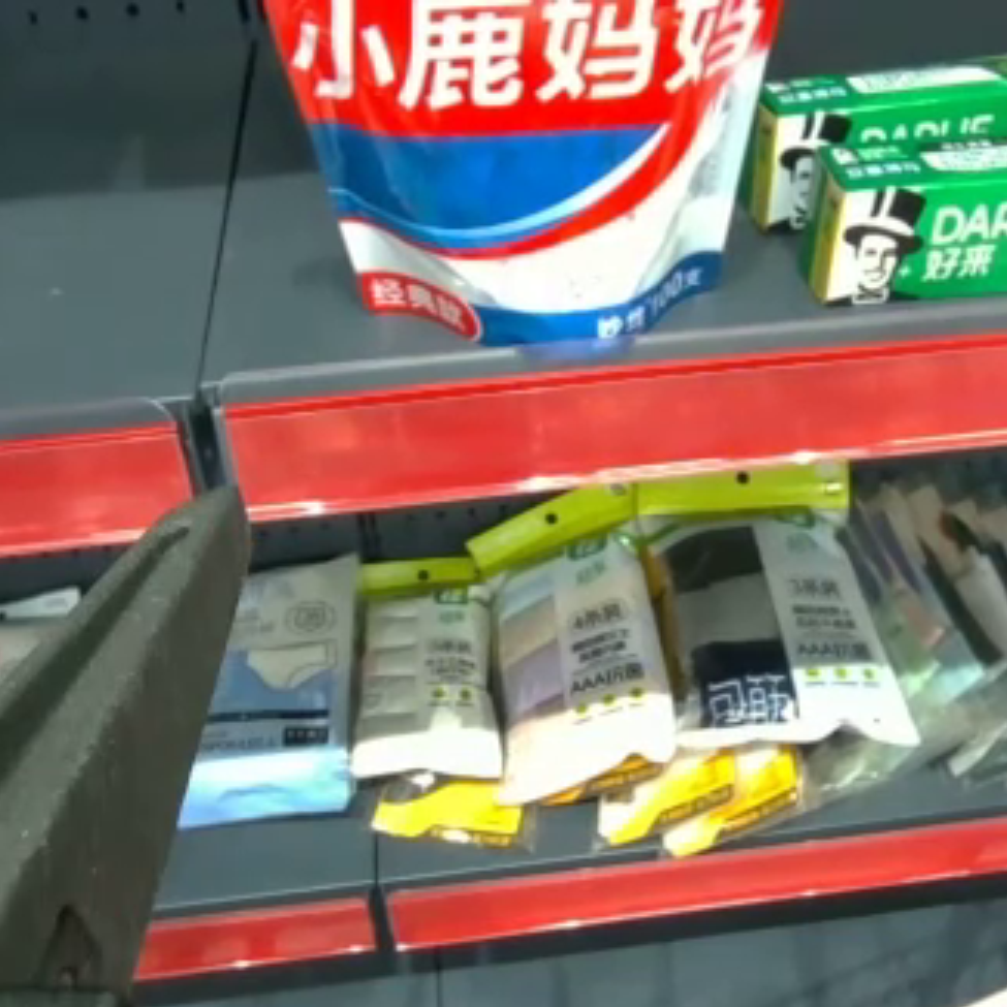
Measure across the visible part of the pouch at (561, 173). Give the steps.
Physical size ≈ 12.5 cm
Opposite edges: (323, 173), (738, 173)
Apparent size = 738 - 323 = 415 px
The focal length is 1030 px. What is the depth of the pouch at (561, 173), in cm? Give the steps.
Depth = focal length * physical size / apparent size = 1030 * 12.5 / 415 = 31.0 cm
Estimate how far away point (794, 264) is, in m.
0.365
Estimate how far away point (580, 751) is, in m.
0.651
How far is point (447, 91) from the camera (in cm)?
27.0
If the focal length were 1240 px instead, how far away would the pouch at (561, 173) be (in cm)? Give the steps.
Depth = focal length * physical size / apparent size = 1240 * 12.5 / 415 = 37.3 cm
